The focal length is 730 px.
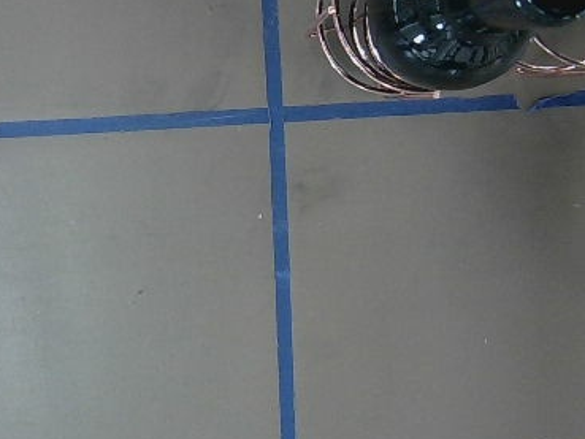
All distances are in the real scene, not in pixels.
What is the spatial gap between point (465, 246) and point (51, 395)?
0.946 ft

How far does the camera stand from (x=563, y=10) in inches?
8.34

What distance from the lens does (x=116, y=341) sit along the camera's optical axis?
0.477 metres

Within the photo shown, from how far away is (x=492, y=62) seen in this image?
0.988ft

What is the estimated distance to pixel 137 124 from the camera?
454mm

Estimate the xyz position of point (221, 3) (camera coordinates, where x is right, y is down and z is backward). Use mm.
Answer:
(-44, -133, -446)

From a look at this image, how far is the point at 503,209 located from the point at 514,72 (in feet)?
0.290

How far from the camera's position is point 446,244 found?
48.4 cm

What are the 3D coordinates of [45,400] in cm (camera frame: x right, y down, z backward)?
(-16.3, 11.9, -48.0)

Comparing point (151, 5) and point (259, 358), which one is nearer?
point (151, 5)

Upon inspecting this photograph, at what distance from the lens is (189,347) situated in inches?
18.97

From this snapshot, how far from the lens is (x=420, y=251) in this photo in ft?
1.585

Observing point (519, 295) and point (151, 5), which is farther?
point (519, 295)

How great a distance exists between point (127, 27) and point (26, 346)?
21.6 cm

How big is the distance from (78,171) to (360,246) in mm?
187

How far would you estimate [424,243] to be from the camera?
18.99 inches

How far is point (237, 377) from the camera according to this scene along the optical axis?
0.488 metres

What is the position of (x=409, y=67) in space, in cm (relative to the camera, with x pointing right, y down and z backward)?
(4.9, -6.3, -30.5)

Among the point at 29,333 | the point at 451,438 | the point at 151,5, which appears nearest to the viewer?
the point at 151,5

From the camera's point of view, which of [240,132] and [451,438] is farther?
[451,438]

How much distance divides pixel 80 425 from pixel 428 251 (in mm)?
257

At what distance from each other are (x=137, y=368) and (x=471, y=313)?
0.223m

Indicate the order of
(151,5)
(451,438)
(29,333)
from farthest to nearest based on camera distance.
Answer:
(451,438), (29,333), (151,5)
